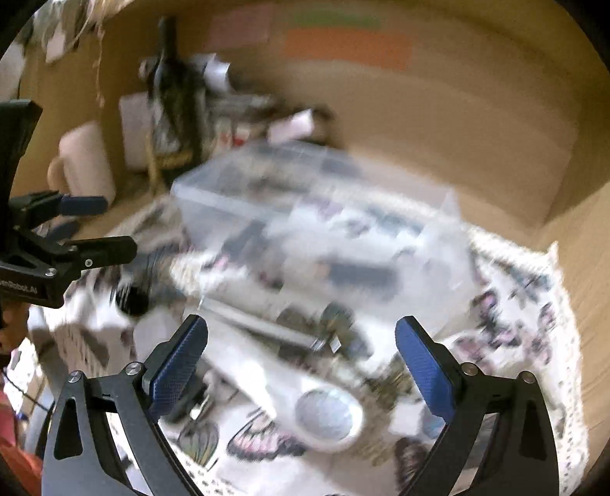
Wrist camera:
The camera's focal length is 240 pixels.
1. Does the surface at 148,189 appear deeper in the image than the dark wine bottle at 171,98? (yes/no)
yes
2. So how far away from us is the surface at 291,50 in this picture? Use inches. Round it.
approximately 12 in
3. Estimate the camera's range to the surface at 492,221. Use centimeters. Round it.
approximately 32 cm
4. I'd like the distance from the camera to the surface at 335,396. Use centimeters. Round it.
approximately 11 cm
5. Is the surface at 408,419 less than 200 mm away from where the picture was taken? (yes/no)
yes
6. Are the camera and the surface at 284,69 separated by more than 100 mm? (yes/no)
yes
